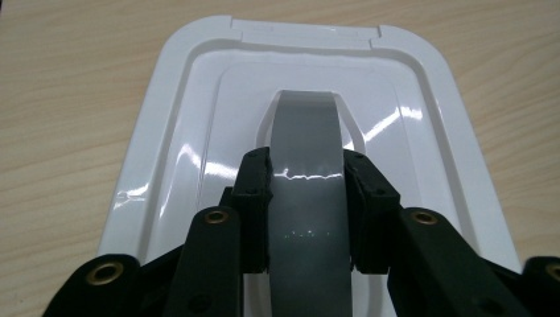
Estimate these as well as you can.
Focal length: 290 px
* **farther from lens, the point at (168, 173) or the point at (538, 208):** the point at (538, 208)
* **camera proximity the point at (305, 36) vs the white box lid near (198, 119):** the white box lid near (198, 119)
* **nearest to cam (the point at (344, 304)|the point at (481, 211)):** the point at (344, 304)
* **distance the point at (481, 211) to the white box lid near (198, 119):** 149 mm
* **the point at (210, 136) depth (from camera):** 137 mm
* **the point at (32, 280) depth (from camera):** 129 mm
